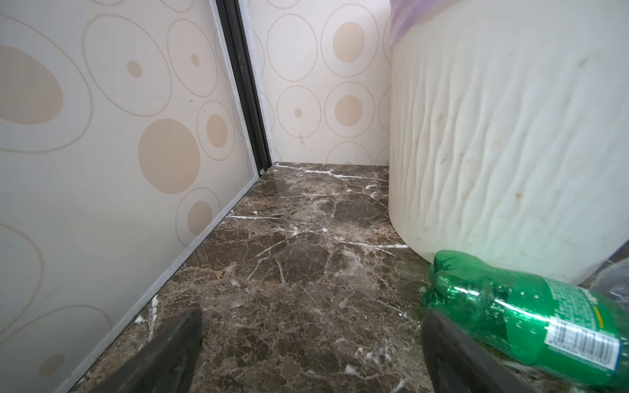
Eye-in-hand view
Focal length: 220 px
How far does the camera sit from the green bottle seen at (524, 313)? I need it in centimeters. 14.7
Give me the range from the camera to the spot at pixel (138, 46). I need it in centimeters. 27.8
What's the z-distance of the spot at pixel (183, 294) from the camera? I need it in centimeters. 25.4
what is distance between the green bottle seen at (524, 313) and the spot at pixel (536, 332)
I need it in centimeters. 1.1
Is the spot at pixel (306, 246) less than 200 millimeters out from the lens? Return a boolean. False
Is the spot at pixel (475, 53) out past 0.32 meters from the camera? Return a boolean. False
